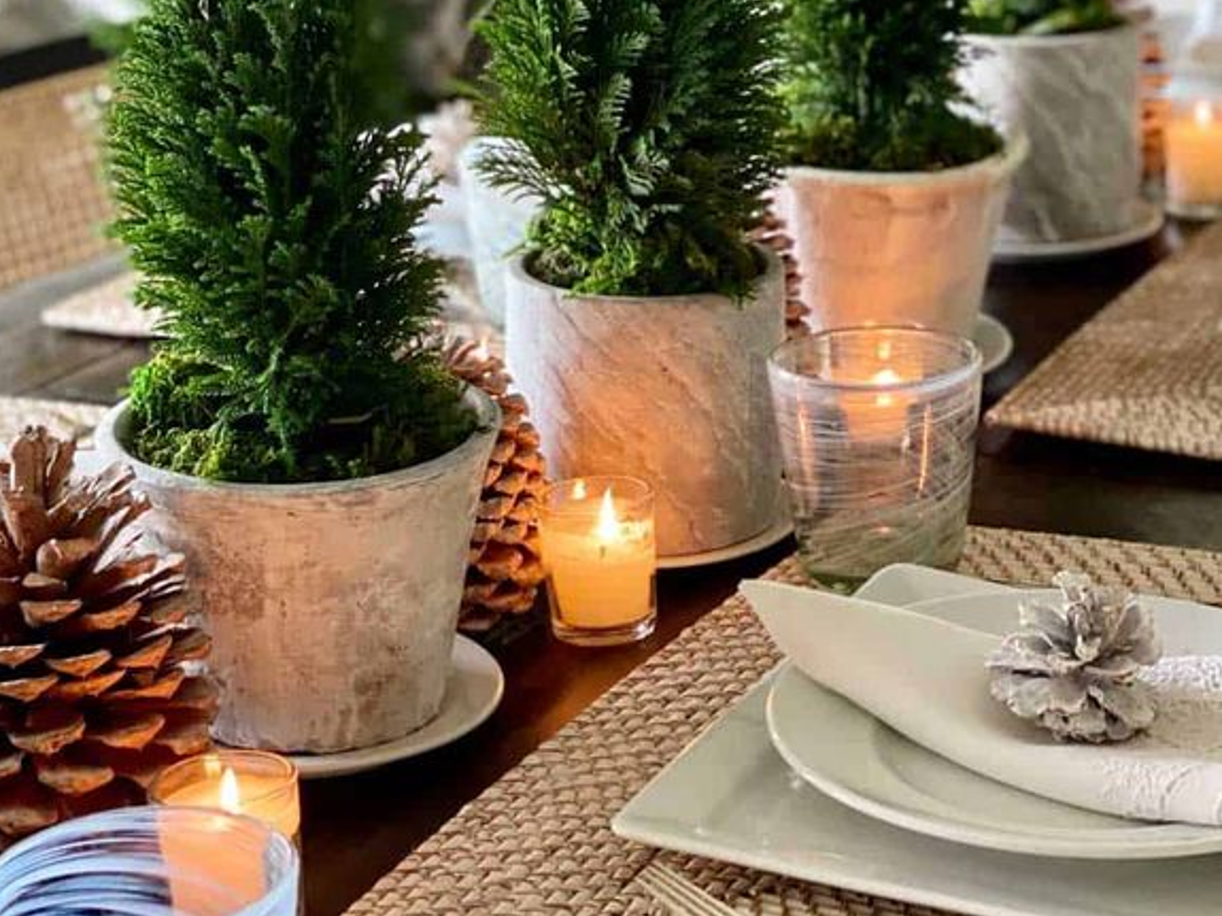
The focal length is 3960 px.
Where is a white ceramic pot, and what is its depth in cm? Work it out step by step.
Pixel: (321, 591)
Opposite edges: (160, 540), (457, 608)
Apparent span = √((457 - 160)² + (608 - 540)²) = 305 px
Physical span ≈ 11.0 cm
Distance from the camera = focal length × physical span / apparent span = 3960 × 11.0 / 305 = 142.8 cm
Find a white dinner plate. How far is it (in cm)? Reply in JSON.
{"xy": [972, 795], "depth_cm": 133.2}
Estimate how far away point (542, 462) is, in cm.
160.6
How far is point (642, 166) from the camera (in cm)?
156.2
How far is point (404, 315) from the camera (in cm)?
144.0
